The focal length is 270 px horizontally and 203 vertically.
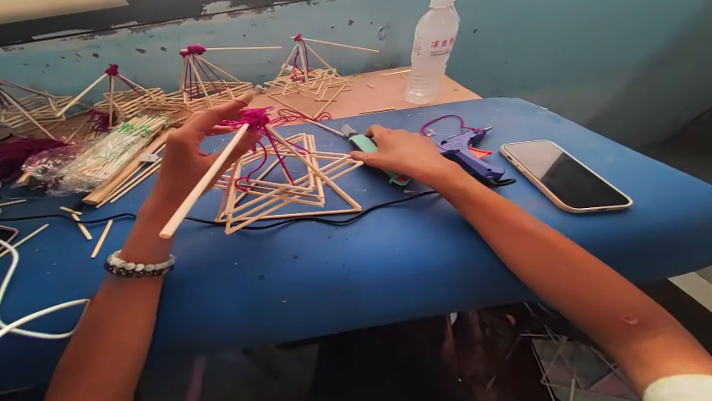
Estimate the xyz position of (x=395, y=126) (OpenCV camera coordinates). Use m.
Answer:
(0.072, -0.181, 0.486)

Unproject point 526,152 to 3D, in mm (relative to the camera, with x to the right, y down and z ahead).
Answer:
(242, -96, 423)

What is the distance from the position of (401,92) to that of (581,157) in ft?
1.13

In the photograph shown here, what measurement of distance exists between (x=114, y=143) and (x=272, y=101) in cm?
33.8

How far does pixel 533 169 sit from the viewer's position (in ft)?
1.32

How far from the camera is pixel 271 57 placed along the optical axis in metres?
0.58

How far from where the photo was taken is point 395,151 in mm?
341

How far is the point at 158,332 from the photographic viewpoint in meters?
0.32

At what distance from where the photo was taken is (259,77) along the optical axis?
2.090ft

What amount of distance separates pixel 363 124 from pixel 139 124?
449mm

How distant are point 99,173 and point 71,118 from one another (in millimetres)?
429

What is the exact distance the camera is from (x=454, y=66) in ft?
2.63

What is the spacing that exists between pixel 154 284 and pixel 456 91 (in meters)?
0.66

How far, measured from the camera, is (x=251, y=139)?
9.26 inches

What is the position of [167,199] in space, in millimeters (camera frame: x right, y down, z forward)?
(-177, 0, 232)

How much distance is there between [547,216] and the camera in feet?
1.22

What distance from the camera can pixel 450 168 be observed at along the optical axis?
0.32 metres

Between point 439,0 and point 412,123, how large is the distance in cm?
24.5
